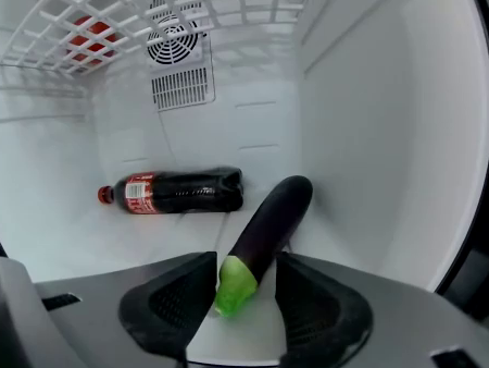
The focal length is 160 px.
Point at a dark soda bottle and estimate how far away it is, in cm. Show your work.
Pixel: (215, 188)
Edges: (169, 172), (170, 213)
Size in the image = sqrt((170 - 169)^2 + (213 - 172)^2) = 41 px
Real size: about 5.3 cm
Depth = focal length * real size / size in the image = 160 * 5.3 / 41 = 20.7 cm
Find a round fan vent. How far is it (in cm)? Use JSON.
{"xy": [172, 51], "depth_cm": 19.0}
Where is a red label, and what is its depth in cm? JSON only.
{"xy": [138, 185], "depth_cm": 19.6}
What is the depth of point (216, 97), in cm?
21.5
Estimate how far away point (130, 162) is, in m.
0.24
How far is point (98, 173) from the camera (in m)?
0.23
